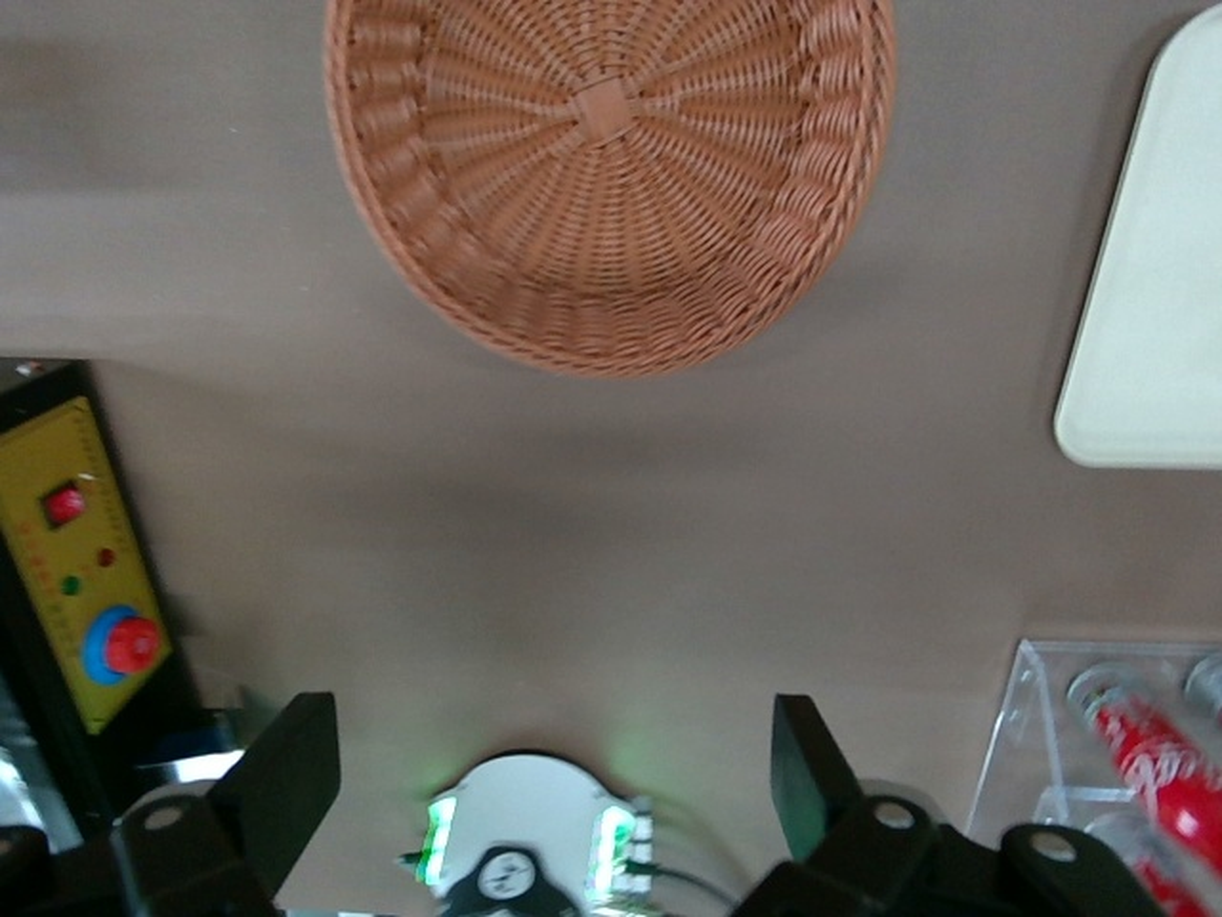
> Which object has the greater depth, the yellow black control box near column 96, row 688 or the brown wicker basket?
The yellow black control box.
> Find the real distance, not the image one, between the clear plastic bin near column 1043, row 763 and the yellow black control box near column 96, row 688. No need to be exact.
76 cm.
